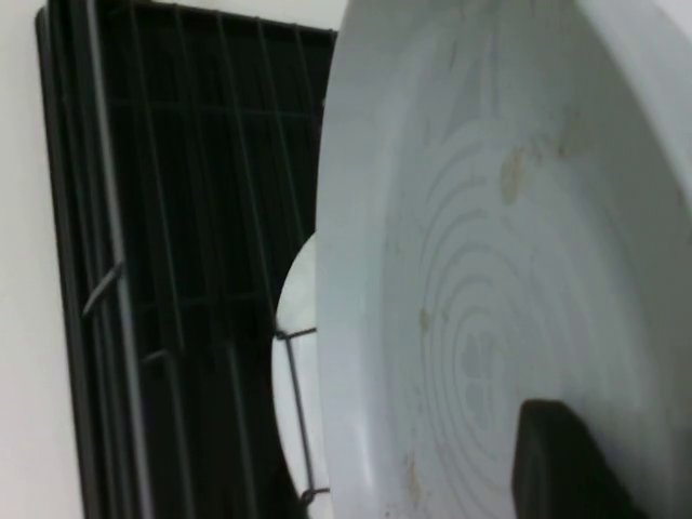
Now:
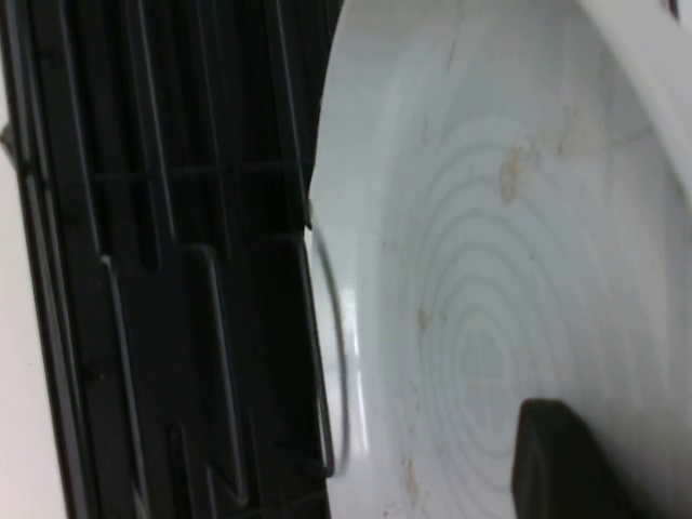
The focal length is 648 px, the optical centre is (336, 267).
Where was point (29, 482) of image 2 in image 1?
out of view
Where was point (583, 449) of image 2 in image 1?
on the gripper
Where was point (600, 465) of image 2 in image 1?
on the gripper
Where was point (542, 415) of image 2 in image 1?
on the gripper
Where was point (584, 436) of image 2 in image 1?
on the gripper
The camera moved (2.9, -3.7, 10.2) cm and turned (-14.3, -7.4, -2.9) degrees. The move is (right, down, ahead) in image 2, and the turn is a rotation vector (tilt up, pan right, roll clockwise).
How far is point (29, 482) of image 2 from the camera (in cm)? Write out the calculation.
Match in image 1: out of view, so can't triangulate
Estimated depth ≈ 27.4 cm
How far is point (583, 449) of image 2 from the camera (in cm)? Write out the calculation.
Match in image 1: it moves with the camera, so can't triangulate
Estimated depth ≈ 9.6 cm
